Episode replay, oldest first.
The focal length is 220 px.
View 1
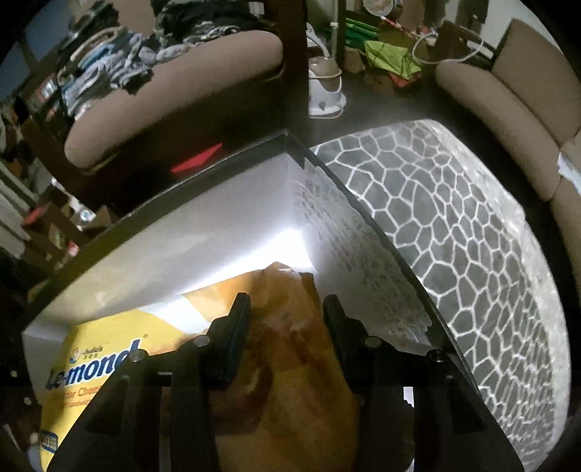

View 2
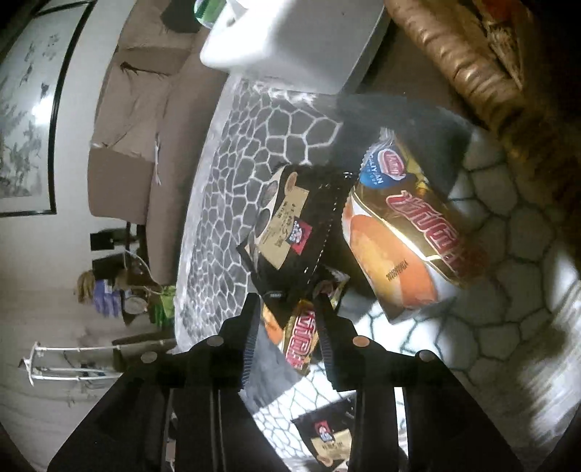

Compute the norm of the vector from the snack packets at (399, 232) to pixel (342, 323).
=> 1.8 inches.
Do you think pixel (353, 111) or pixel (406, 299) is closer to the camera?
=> Pixel (406, 299).
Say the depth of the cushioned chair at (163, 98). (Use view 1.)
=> 16.7 inches.
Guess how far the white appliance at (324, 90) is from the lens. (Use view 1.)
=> 31.1 inches.
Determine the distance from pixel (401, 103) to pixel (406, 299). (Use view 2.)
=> 4.6 inches.
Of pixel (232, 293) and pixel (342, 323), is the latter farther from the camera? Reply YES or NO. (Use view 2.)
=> NO.
